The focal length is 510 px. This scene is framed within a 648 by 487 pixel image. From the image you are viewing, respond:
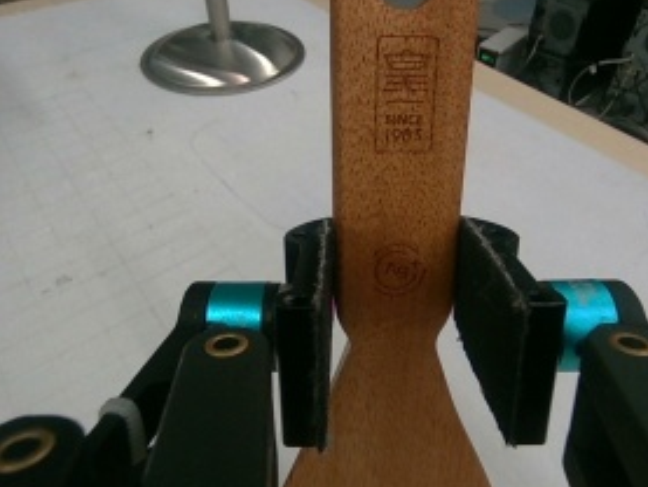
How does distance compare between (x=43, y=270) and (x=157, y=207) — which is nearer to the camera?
(x=43, y=270)

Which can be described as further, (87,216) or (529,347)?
(87,216)

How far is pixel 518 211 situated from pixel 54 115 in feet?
1.155

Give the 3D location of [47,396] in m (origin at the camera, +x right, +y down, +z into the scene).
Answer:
(-0.124, 0.069, 0.232)

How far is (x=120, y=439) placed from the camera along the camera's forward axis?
0.201 ft

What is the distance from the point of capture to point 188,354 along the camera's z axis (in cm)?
6.5

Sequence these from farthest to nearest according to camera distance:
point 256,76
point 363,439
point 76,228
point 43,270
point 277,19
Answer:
point 277,19
point 256,76
point 76,228
point 43,270
point 363,439

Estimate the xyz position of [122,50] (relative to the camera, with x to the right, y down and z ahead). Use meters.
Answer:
(-0.190, -0.183, 0.486)

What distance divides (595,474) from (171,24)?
0.561 m

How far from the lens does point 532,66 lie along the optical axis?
1.595 m

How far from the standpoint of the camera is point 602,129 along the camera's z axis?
1.282 ft

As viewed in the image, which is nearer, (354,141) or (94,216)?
(354,141)

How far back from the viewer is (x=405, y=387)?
0.302 ft

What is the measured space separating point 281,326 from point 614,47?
6.201 feet

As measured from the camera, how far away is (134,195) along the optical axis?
0.331 meters

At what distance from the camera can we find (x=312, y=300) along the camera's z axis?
0.233 feet

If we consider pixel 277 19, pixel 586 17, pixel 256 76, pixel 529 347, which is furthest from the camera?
pixel 586 17

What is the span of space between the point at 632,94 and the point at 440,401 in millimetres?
1753

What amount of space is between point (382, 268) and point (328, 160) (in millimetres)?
270

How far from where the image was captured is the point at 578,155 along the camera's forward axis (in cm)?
35.3

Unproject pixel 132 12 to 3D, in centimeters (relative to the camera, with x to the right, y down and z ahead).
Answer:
(-20.5, -24.7, 55.1)

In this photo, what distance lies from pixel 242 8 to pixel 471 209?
38.6cm

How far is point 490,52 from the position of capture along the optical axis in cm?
160.5
